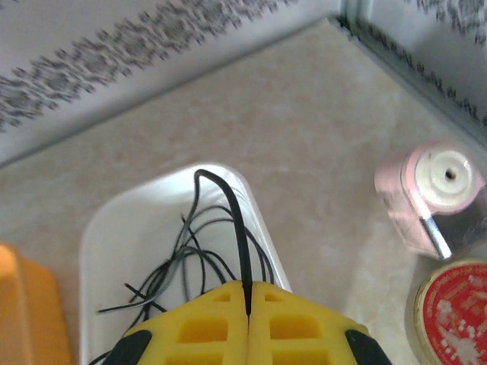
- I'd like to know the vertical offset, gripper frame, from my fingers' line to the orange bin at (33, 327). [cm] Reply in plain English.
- It's 14.2 centimetres down.
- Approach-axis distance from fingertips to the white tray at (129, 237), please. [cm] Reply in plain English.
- About 18.8 centimetres along the axis.
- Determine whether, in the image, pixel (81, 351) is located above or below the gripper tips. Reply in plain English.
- Pixel (81, 351) appears below the gripper tips in the image.
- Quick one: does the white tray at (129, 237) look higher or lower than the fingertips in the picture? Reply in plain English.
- The white tray at (129, 237) is higher in the picture.
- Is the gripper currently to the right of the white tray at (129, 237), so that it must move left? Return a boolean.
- True
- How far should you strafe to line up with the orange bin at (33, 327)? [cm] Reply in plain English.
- Maybe 17.6 centimetres left.
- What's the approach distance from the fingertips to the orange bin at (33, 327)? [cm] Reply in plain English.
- Roughly 10.4 centimetres ahead of the tips.
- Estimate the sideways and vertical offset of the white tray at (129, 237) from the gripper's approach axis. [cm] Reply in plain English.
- Move the gripper 11.8 centimetres left and 11.1 centimetres down.
